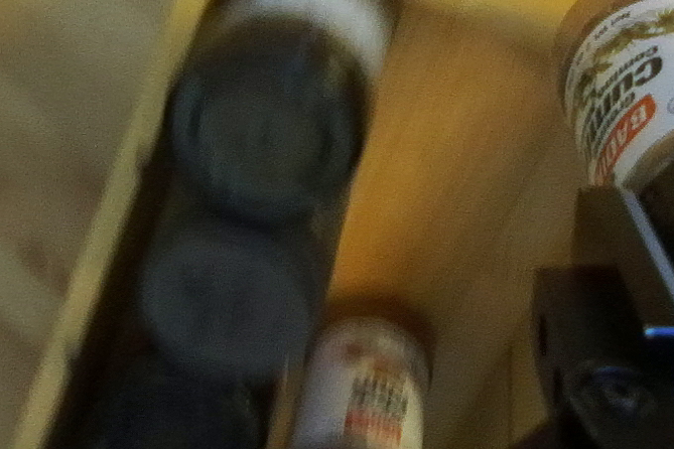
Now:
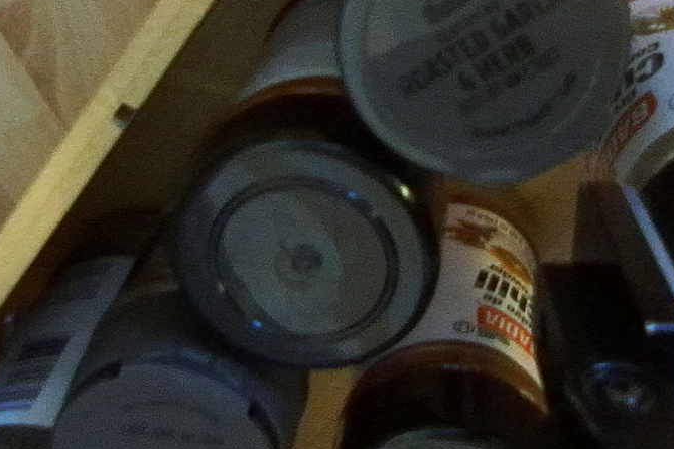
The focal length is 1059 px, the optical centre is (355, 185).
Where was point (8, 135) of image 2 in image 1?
[40, 322]
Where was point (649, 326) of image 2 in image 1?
on the gripper
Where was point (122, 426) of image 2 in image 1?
out of view
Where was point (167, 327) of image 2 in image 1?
out of view
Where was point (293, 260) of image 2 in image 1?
[172, 433]
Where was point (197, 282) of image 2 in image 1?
out of view
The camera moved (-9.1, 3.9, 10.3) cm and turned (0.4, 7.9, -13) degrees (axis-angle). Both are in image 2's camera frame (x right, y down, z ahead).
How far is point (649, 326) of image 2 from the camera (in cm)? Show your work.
In image 1: it moves with the camera, so can't triangulate
Depth ~ 11.9 cm
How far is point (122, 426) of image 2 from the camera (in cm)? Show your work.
In image 1: out of view, so can't triangulate
Depth ~ 18.2 cm
